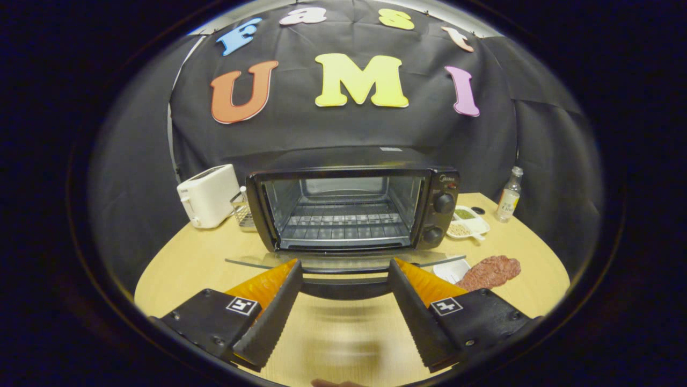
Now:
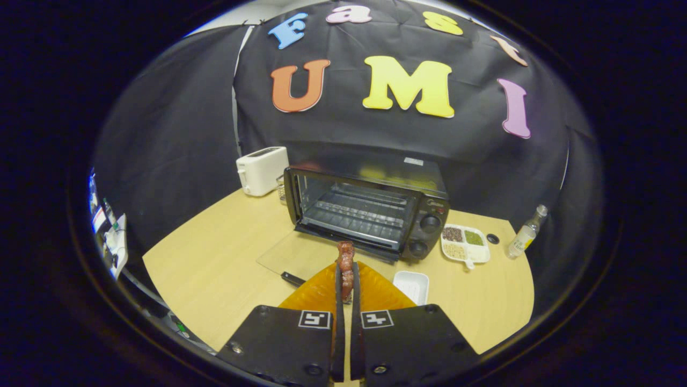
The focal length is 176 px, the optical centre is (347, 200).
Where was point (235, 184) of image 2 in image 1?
[181, 220]
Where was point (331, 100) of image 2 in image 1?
[279, 103]
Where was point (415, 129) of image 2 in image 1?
[372, 122]
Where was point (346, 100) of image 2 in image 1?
[297, 101]
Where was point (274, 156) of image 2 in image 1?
[220, 176]
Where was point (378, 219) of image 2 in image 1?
[368, 220]
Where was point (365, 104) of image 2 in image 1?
[318, 103]
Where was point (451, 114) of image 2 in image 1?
[405, 103]
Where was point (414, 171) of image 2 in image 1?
[402, 157]
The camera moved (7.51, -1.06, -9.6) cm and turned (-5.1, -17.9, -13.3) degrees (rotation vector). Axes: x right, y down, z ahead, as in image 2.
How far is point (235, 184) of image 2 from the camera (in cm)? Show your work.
Same point in image 1: (181, 220)
Lens distortion: too large to triangulate
Estimated depth ≈ 82.9 cm
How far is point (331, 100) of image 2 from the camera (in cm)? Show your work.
Same point in image 1: (279, 103)
Lens distortion: too large to triangulate
Estimated depth ≈ 59.0 cm
